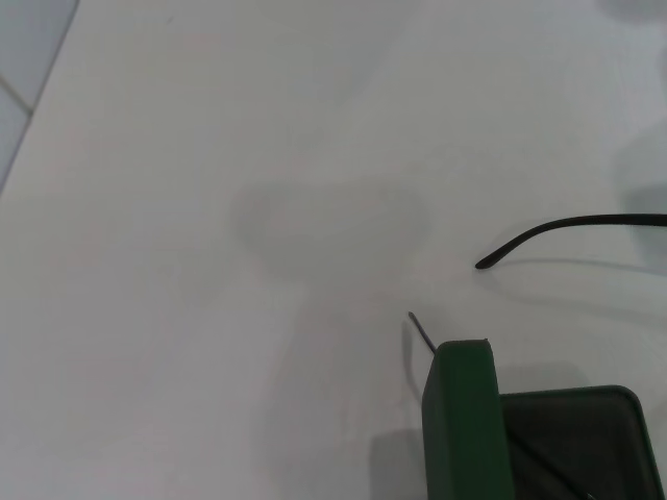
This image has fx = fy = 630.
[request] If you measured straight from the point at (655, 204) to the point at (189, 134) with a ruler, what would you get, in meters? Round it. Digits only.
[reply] 0.27
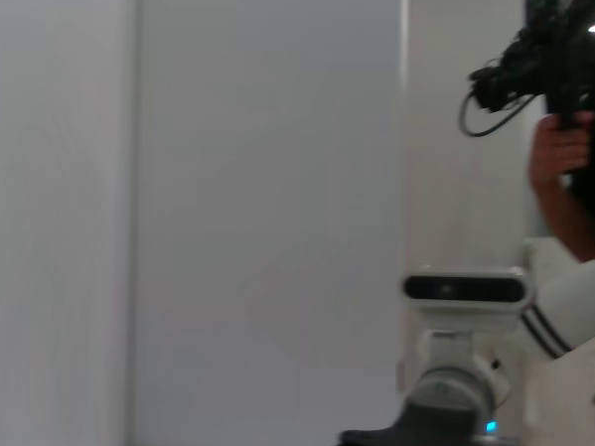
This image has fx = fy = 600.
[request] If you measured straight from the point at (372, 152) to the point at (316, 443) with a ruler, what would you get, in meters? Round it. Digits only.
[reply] 0.36
